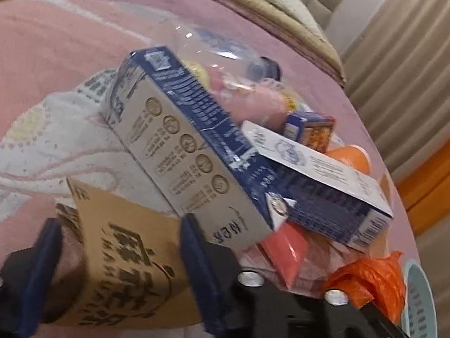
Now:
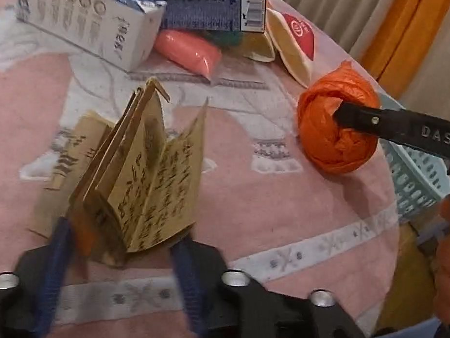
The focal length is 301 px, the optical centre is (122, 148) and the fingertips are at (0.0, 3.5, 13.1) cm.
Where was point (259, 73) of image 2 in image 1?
[331, 266]
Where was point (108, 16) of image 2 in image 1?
[225, 201]
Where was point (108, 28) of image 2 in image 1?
[217, 212]
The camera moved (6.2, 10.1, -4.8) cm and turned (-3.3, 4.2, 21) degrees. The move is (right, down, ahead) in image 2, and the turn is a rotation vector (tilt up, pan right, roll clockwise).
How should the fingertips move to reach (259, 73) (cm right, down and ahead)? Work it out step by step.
Same point in image 1: (331, 266)
Lens distortion: too large to triangulate
Estimated depth ≈ 28.7 cm
Right of the camera ≈ 14.5 cm
Down from the camera ≈ -8.0 cm
Offset = (right, down, depth) − fingertips = (14.5, -8.0, 28.7) − (0.0, 3.5, 13.1) = (14.5, -11.5, 15.6) cm
Is that point where the fingertips would close? no
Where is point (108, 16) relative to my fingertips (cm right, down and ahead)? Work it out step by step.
Same point in image 1: (225, 201)
Lens distortion: too large to triangulate
Estimated depth ≈ 21.4 cm
Right of the camera ≈ -1.0 cm
Down from the camera ≈ -10.1 cm
Offset = (right, down, depth) − fingertips = (-1.0, -10.1, 21.4) − (0.0, 3.5, 13.1) = (-1.0, -13.6, 8.3) cm
Is that point where the fingertips would close? no
